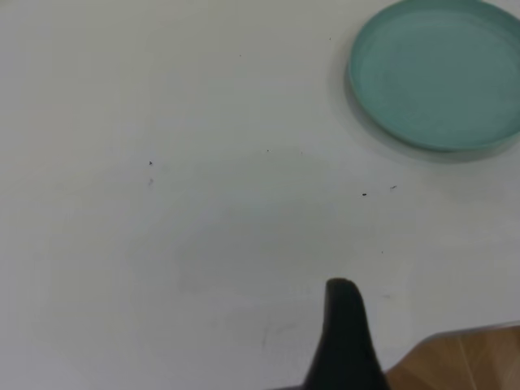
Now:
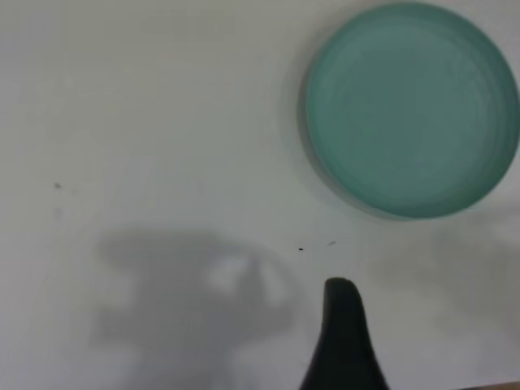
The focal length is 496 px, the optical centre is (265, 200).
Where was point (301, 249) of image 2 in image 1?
[363, 194]
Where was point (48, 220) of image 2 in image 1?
[141, 188]
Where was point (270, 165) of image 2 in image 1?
[326, 130]
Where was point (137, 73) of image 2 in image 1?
[210, 79]
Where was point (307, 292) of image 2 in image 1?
[377, 229]
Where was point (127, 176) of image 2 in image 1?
[205, 151]
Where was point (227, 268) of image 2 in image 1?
[297, 215]
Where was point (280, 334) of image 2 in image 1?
[356, 269]
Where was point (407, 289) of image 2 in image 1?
[479, 221]
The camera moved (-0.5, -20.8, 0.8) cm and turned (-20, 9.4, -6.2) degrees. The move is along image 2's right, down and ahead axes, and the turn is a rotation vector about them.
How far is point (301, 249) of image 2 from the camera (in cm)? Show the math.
Same point in image 1: (363, 194)
Lens distortion: small
Corrected for the turn = (363, 194) rotated by (20, -9.4, 6.2) degrees = (293, 22)
Parallax in y = 22 - 249 = -227 px
Pixels from centre = 22 - 200 = -178 px
Depth = (focal length * move down - pixels from centre * move ahead) / parallax = (496 * (-20.8) - (-178) * 0.8) / (-227) = (-10316.8 - (-142.4)) / (-227) = -10174.4 / (-227) = 44.8 cm
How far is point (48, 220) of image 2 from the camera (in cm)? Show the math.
Same point in image 1: (141, 188)
Lens distortion: small
Corrected for the turn = (141, 188) rotated by (20, -9.4, 6.2) degrees = (48, -22)
Parallax in y = -22 - 220 = -242 px
Pixels from centre = -22 - 200 = -222 px
Depth = (focal length * move down - pixels from centre * move ahead) / parallax = (496 * (-20.8) - (-222) * 0.8) / (-242) = (-10316.8 - (-177.6)) / (-242) = -10139.2 / (-242) = 41.9 cm
